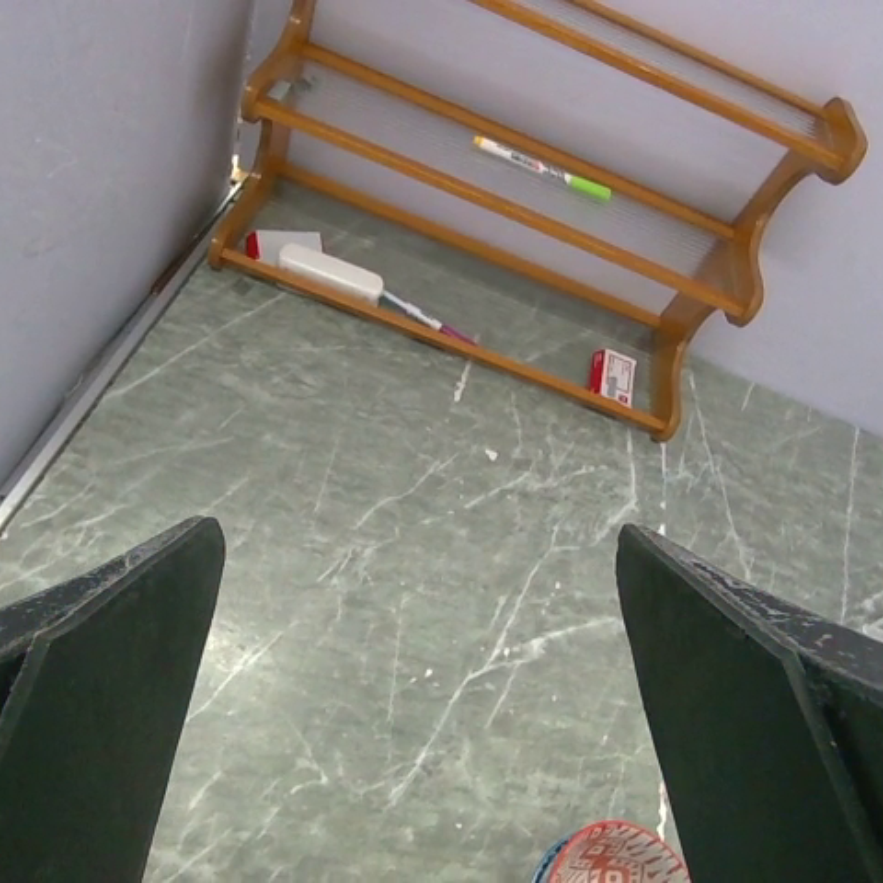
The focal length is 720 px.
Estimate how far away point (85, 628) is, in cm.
9.2
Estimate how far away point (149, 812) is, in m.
0.114
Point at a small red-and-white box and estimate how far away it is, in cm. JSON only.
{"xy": [611, 372], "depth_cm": 75.7}
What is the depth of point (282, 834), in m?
0.434
